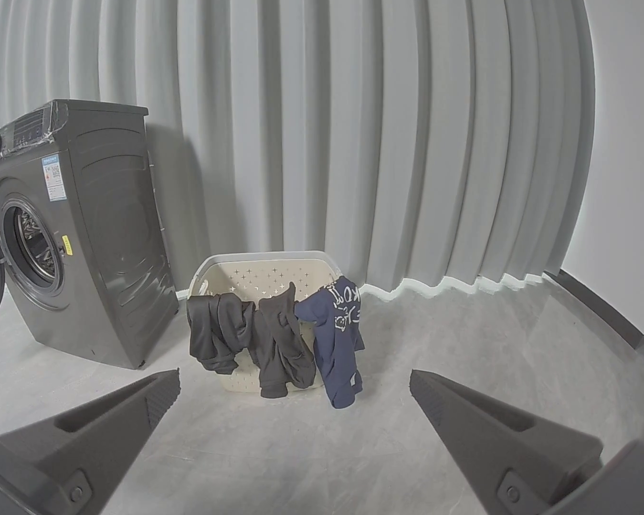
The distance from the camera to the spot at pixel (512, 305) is 1.101 m.
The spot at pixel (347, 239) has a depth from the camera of 1.044 m.
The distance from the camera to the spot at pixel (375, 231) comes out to 1.089 m.
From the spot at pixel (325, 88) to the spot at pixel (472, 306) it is 1.141 m.
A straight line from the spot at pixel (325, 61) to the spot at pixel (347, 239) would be 0.703 m long.
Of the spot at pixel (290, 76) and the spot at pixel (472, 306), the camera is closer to the spot at pixel (290, 76).
